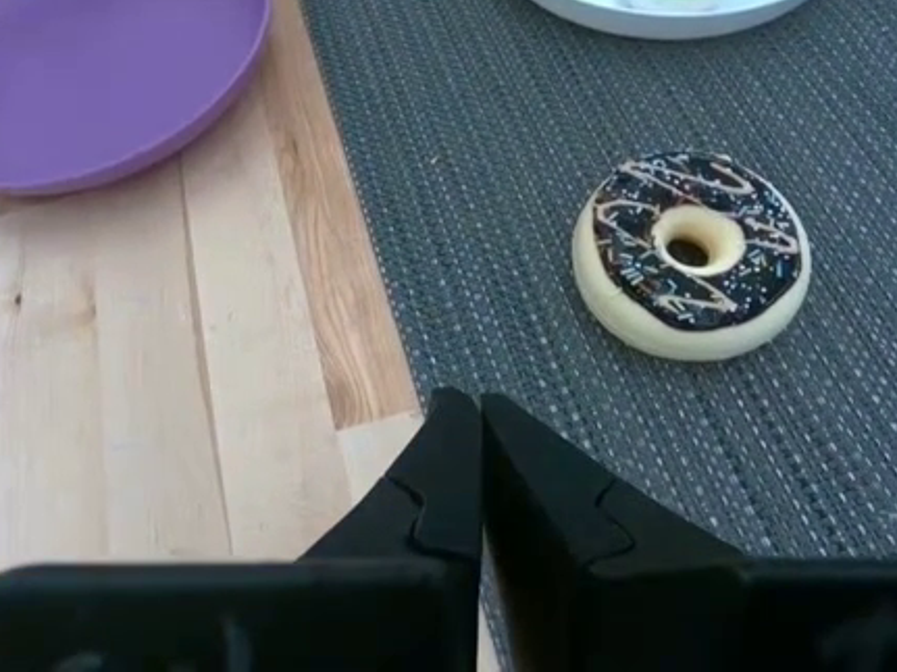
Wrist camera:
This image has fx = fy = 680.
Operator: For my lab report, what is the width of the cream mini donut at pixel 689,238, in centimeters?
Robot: Around 8 centimeters, I'd say.
